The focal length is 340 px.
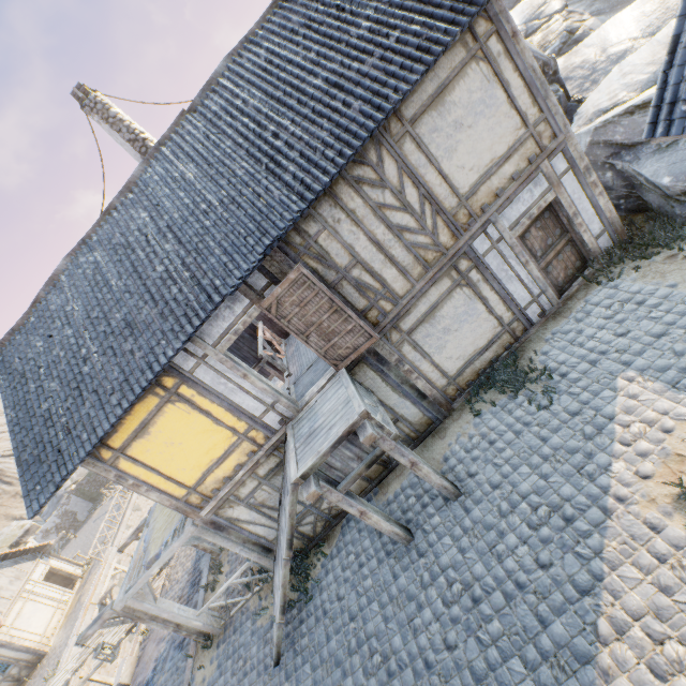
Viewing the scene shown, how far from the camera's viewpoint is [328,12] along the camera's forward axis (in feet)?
21.8

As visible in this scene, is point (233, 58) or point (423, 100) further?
point (233, 58)

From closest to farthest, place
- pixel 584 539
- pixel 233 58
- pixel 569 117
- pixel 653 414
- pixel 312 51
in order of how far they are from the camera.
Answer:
1. pixel 584 539
2. pixel 653 414
3. pixel 312 51
4. pixel 233 58
5. pixel 569 117

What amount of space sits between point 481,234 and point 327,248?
328 cm

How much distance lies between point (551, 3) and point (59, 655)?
42.4 metres

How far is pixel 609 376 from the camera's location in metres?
6.30

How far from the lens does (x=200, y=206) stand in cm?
673

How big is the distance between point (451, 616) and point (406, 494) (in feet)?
8.24

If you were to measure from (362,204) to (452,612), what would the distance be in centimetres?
733

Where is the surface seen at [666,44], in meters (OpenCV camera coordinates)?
(6.67, -6.16, 7.07)

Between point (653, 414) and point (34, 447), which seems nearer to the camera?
point (653, 414)

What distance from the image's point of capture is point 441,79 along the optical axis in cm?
605

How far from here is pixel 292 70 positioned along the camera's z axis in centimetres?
664

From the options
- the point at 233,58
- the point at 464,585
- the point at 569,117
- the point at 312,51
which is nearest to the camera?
the point at 464,585

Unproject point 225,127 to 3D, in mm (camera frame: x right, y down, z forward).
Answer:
(-2450, -4509, 7160)

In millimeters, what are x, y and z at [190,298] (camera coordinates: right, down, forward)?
(-2764, -805, 6207)

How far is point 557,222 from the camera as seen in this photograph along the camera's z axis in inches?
298

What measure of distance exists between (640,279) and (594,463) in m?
4.14

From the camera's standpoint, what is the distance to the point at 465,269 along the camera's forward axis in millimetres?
7379

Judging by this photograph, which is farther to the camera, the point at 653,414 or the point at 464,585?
the point at 464,585

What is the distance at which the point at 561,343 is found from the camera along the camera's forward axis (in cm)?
750

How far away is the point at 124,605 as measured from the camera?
9008 mm

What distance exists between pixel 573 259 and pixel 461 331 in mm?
3129
